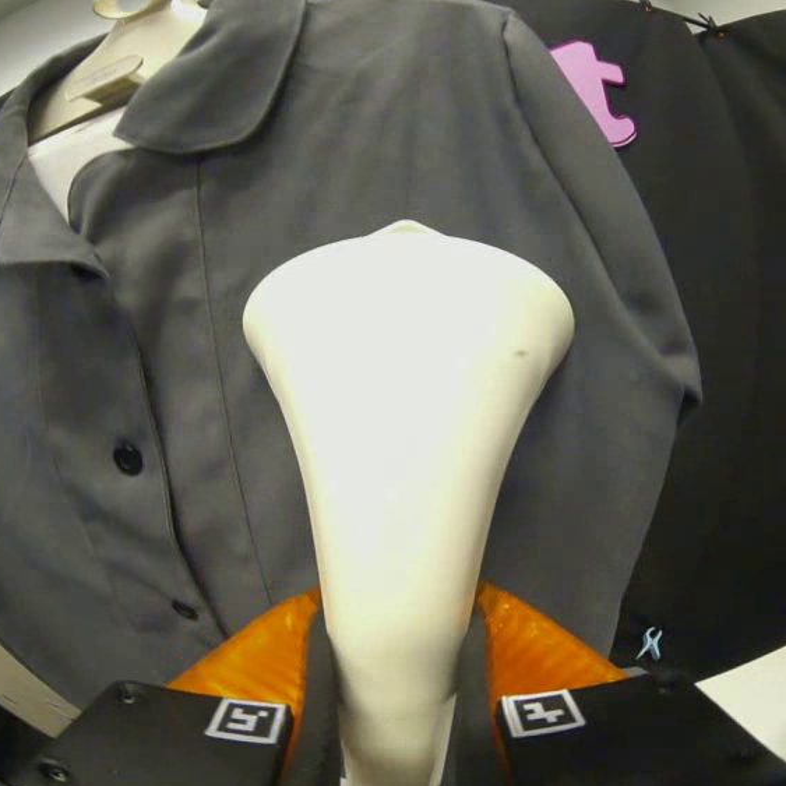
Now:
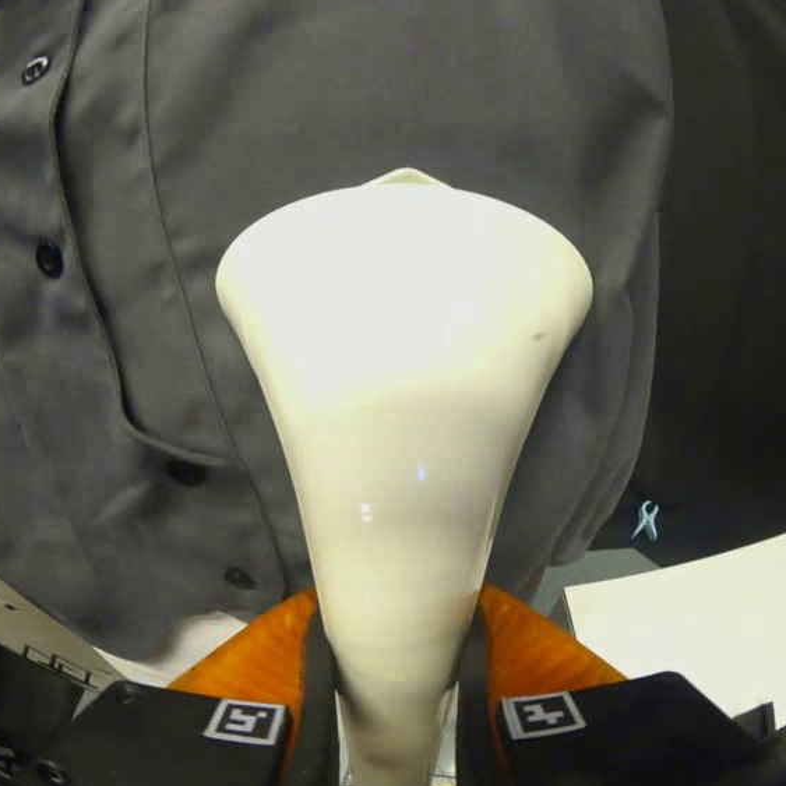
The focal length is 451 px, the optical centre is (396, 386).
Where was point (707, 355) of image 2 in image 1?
[710, 512]
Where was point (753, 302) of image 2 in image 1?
[756, 458]
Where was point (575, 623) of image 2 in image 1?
hidden
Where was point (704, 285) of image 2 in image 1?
[709, 449]
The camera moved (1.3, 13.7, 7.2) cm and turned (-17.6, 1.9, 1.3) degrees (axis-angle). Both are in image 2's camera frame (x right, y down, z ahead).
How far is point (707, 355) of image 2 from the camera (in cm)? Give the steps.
Match in image 1: (710, 512)
Lens distortion: too large to triangulate
Estimated depth ≈ 84.8 cm
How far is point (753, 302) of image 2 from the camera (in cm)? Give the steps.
Match in image 1: (756, 458)
Lens distortion: too large to triangulate
Estimated depth ≈ 72.6 cm
